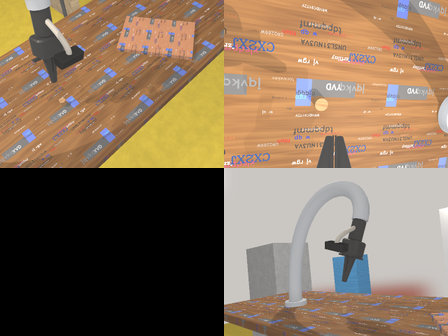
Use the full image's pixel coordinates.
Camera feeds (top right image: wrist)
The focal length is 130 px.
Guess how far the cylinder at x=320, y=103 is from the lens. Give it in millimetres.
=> It's 181 millimeters away.
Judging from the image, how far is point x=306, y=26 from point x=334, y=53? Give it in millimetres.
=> Somewhere around 54 millimeters.
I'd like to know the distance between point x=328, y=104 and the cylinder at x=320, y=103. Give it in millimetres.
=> Roughly 27 millimeters in a straight line.
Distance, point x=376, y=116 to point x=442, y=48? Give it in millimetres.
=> roughly 188 millimeters
